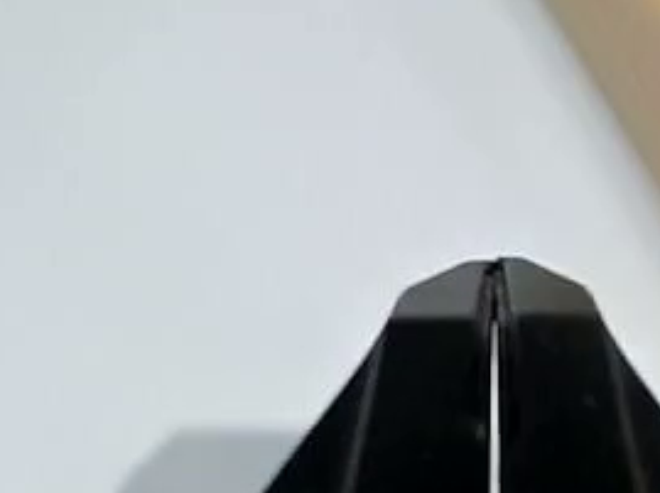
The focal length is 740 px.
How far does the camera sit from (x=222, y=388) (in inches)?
4.57

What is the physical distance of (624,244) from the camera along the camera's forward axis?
127mm

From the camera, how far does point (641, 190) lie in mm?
133

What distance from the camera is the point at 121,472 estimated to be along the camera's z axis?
11.1cm

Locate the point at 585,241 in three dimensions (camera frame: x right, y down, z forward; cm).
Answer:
(4.5, -0.1, 12.8)

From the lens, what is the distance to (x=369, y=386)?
0.239 ft

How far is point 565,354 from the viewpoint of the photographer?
2.78 inches

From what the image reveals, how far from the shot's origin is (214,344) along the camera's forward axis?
11.9 centimetres

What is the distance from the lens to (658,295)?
123 millimetres

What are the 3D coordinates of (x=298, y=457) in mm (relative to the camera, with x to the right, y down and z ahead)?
(-3, 19, 70)

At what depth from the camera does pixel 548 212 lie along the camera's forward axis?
0.130 meters

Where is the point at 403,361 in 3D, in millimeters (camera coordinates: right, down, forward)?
(7, 12, 74)

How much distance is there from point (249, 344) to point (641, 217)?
73mm
